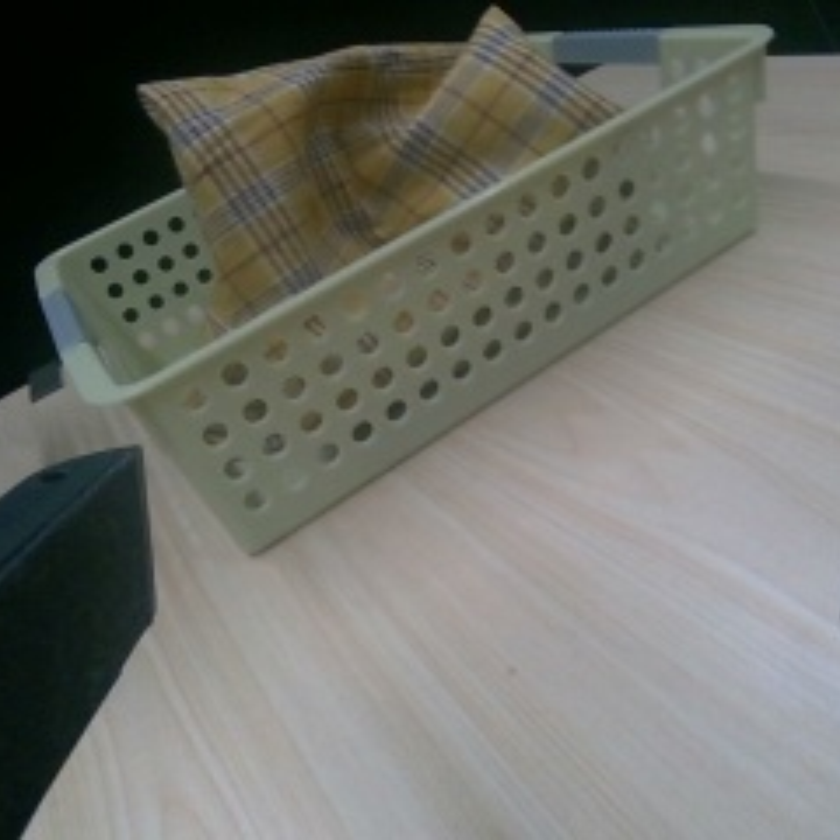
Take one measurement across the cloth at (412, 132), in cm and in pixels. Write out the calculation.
Actual size ≈ 14.5 cm
Edges: (192, 204), (572, 81)
Size in pixels = sqrt((572 - 192)^2 + (204 - 81)^2) = 399 px
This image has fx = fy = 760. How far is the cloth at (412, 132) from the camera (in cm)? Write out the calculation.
Depth = focal length * actual size / size in pixels = 760 * 14.5 / 399 = 27.6 cm
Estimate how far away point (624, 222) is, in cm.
30.1
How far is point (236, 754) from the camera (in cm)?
21.5
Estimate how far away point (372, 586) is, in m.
0.25
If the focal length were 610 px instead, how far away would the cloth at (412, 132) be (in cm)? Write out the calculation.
Depth = focal length * actual size / size in pixels = 610 * 14.5 / 399 = 22.2 cm
